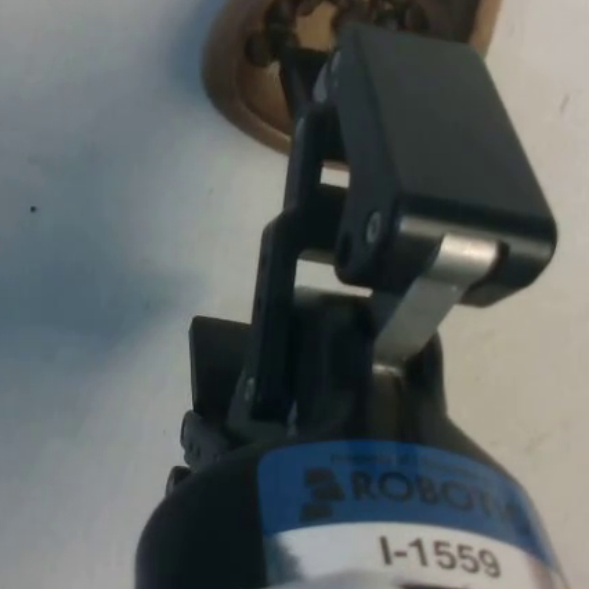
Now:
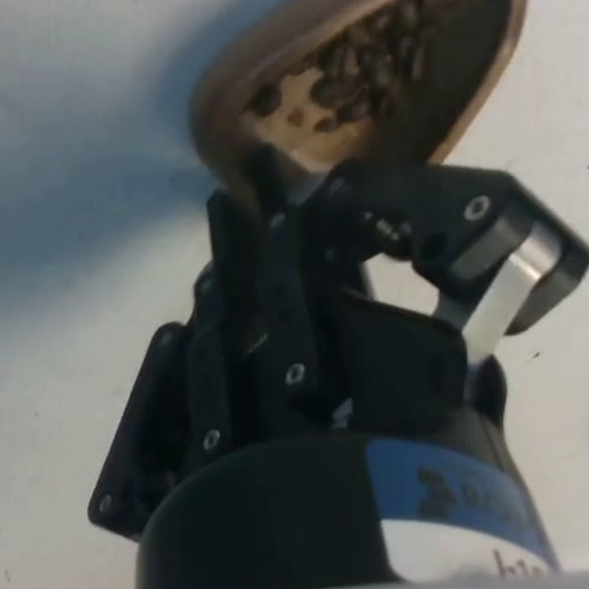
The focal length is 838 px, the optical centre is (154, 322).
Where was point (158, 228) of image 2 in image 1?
[211, 240]
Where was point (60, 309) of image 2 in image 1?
[149, 330]
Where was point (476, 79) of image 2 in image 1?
[463, 24]
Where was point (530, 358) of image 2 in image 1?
out of view
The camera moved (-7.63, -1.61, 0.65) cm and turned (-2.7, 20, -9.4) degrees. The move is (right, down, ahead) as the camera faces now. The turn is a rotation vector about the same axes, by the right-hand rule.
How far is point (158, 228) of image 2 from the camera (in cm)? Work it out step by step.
Same point in image 1: (211, 240)
Lens distortion: small
With the camera's turn undone = (211, 240) rotated by (2.7, -20, 9.4) degrees = (-70, 182)
Disparity in x = -70 - 158 = -228 px
Pixels from centre = -70 - 154 = -224 px
Depth = (focal length × move right - pixels from centre × move ahead) / disparity = (838 × (-7.63) - (-224) × 0.65) / (-228) = (-6393.94 - (-145.6)) / (-228) = -6248.34 / (-228) = 27.4 cm
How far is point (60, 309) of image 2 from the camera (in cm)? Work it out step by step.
Same point in image 1: (149, 330)
Lens distortion: small
With the camera's turn undone = (149, 330) rotated by (2.7, -20, 9.4) degrees = (-153, 263)
Disparity in x = -153 - 60 = -213 px
Pixels from centre = -153 - 154 = -307 px
Depth = (focal length × move right - pixels from centre × move ahead) / disparity = (838 × (-7.63) - (-307) × 0.65) / (-213) = (-6393.94 - (-199.55)) / (-213) = -6194.39 / (-213) = 29.1 cm
